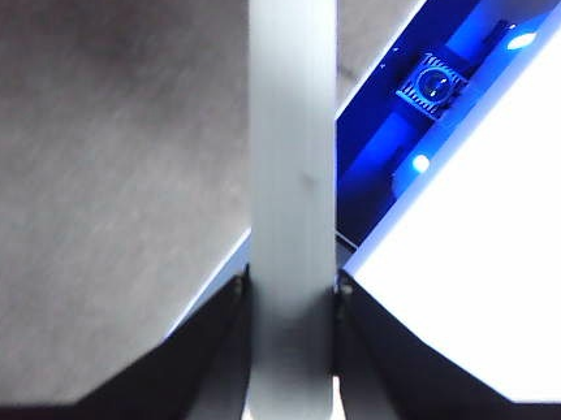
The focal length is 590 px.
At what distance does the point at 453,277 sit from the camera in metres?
0.261

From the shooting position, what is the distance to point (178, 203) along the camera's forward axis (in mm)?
255

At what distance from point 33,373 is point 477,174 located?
215 millimetres

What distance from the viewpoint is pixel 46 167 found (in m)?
0.251

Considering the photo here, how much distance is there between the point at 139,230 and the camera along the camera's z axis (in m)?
0.258

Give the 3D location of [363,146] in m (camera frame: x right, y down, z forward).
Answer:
(0.124, -0.095, 0.873)

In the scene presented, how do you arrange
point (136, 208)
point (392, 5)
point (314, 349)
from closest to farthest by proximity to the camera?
point (314, 349) → point (392, 5) → point (136, 208)

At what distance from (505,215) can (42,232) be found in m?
0.199

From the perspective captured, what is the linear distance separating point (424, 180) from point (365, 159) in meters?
0.620

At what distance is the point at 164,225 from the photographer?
25.7 centimetres

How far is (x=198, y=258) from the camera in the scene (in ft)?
0.856

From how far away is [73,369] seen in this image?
10.76 inches

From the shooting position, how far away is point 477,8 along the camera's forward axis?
0.836 metres

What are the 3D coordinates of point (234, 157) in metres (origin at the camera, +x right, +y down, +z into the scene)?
(-0.019, -0.022, 0.250)

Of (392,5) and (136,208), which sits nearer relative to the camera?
(392,5)

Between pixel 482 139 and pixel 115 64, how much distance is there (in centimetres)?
15.6

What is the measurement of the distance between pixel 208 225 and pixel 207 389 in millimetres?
167

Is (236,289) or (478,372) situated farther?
(478,372)

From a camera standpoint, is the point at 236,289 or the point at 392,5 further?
the point at 392,5

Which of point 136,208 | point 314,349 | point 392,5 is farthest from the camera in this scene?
point 136,208

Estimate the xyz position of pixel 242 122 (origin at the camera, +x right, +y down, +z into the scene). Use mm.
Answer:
(-16, -37, 246)

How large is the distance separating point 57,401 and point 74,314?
0.042m

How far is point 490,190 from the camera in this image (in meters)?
0.253
